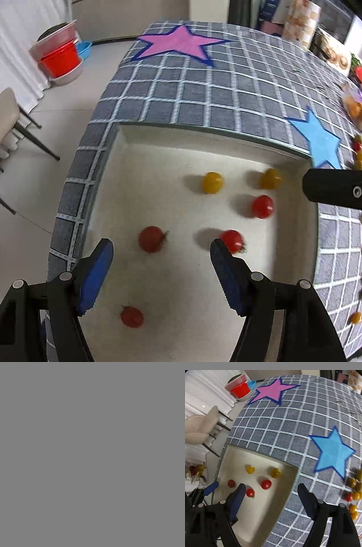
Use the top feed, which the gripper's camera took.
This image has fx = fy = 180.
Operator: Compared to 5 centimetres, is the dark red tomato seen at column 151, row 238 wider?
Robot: No
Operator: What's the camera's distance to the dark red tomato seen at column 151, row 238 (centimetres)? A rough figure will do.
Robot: Roughly 14 centimetres.
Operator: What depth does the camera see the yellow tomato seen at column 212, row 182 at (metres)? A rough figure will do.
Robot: About 0.15 metres.
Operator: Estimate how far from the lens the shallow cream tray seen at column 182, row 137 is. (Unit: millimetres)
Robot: Roughly 165 millimetres.
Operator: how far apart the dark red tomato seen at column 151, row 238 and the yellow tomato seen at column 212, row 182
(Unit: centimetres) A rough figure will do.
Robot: ~7 centimetres
